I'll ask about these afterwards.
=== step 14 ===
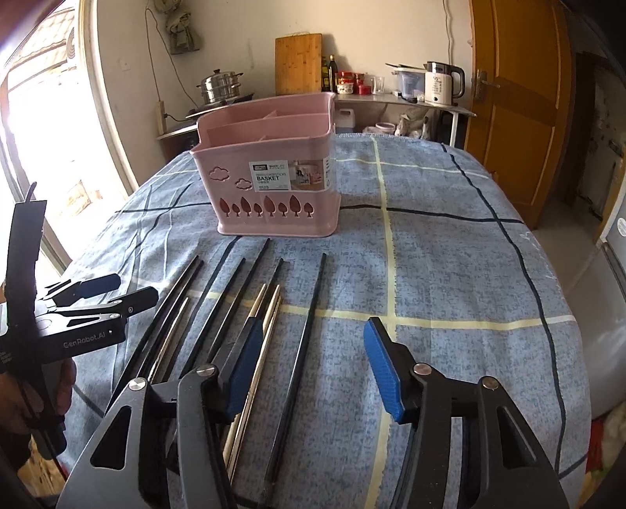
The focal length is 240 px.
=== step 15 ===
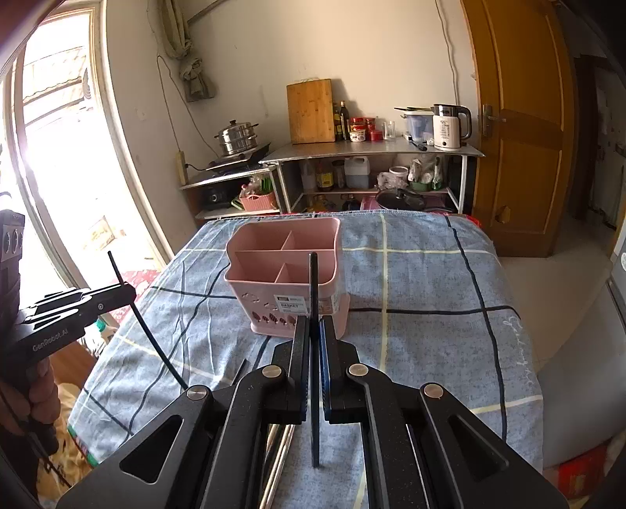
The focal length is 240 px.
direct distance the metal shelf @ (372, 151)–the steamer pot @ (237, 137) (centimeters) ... 82.4
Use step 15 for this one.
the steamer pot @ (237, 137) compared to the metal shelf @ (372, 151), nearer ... metal shelf
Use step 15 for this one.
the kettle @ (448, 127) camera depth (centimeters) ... 87.6
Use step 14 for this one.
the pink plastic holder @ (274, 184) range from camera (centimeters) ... 22.6
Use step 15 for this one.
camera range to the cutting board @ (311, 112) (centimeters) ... 134.5
